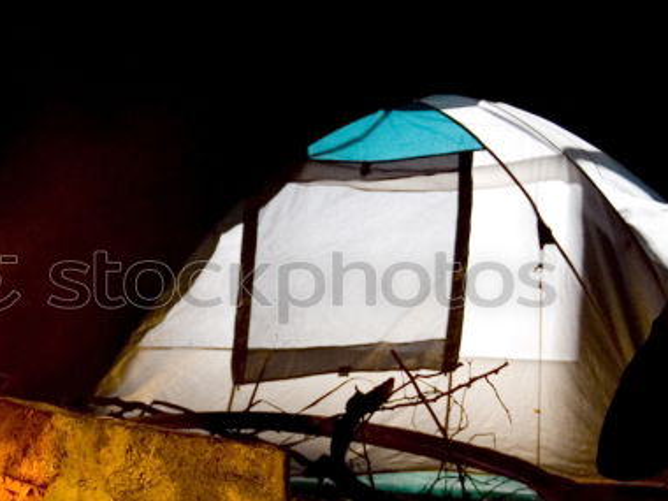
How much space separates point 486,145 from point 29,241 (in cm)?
491

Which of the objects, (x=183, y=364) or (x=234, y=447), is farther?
(x=183, y=364)

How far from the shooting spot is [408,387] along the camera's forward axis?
588cm

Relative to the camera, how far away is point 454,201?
589 centimetres

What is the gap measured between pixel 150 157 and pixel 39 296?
8.83 feet

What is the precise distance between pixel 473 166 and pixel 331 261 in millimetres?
966

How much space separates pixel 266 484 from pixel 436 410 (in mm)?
2419

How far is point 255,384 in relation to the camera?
19.3ft

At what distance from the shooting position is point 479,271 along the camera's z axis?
230 inches

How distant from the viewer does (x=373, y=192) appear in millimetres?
5929

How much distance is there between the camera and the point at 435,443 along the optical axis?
4.19 meters

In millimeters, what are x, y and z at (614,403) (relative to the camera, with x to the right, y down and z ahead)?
(819, 452, 3051)

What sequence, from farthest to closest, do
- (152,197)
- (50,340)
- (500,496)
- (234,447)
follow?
(152,197) → (50,340) → (500,496) → (234,447)

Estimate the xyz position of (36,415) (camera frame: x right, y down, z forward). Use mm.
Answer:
(-1102, 612, 3678)

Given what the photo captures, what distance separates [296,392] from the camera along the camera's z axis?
19.3 feet

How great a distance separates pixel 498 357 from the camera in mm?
5800

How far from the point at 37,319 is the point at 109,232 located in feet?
4.80

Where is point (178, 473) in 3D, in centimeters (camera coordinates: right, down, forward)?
(-56, 80, 358)

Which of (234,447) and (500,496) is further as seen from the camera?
(500,496)

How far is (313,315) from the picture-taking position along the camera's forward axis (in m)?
5.90

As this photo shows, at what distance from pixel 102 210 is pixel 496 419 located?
5.18 m

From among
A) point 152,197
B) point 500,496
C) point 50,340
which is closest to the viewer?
point 500,496
